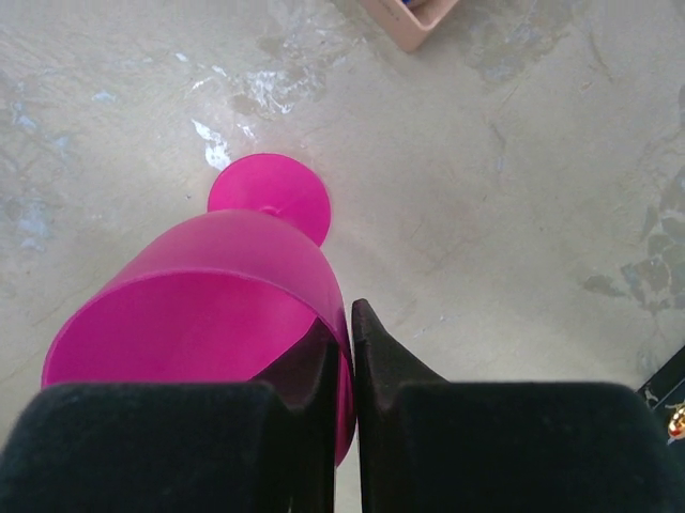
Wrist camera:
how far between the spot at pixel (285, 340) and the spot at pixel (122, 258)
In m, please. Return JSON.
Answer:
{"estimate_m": 0.156}
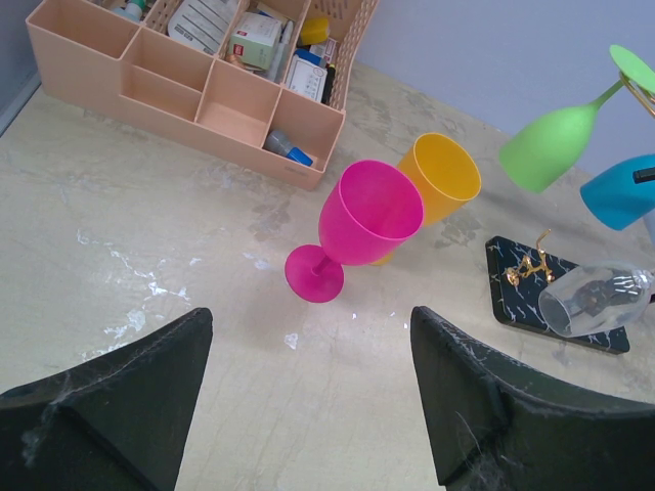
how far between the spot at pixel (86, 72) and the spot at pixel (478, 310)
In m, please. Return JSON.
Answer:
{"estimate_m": 0.555}
